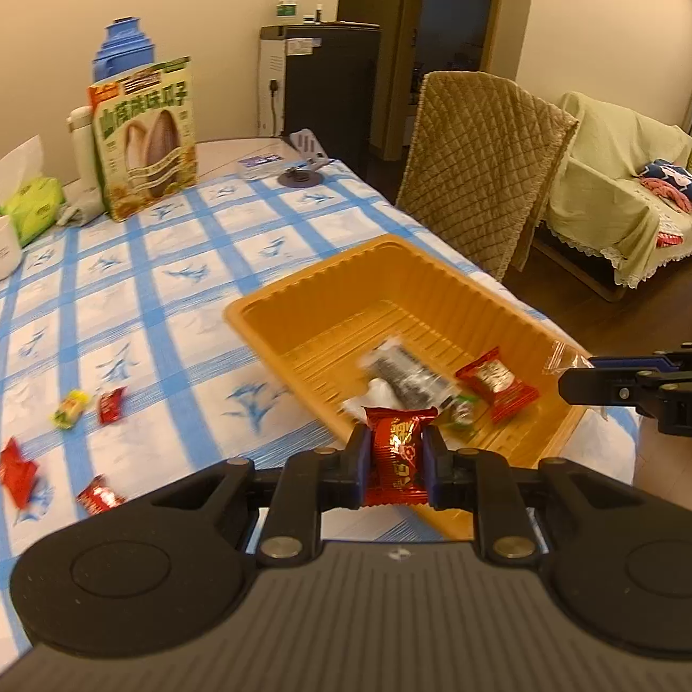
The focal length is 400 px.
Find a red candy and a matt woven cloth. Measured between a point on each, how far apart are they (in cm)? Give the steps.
Red candy: at (398, 452), depth ≈ 13.3 cm
Matt woven cloth: at (489, 145), depth ≈ 85.5 cm
Offset across the image ≈ 54.3 cm
Depth offset = 85.5 − 13.3 = 72.2 cm
Distance = √(offset across the image² + depth offset²) = √(54.3² + 72.2²) = 90.3 cm
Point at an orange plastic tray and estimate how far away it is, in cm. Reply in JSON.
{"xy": [309, 325], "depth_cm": 38.0}
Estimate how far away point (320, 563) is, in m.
0.06
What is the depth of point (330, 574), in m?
0.05
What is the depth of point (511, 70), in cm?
164.3
